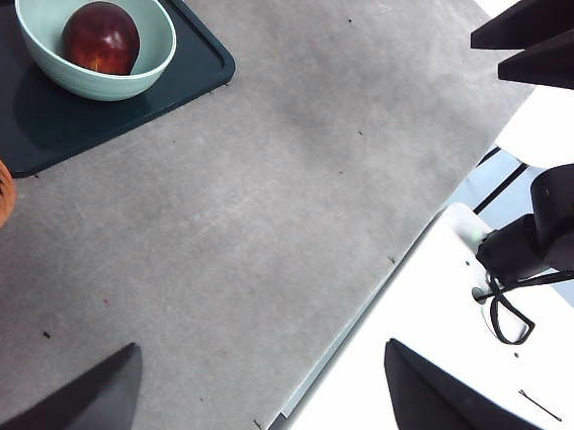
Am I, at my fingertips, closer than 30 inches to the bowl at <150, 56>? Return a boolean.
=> true
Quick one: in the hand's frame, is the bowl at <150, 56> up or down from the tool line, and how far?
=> 3.3 inches up
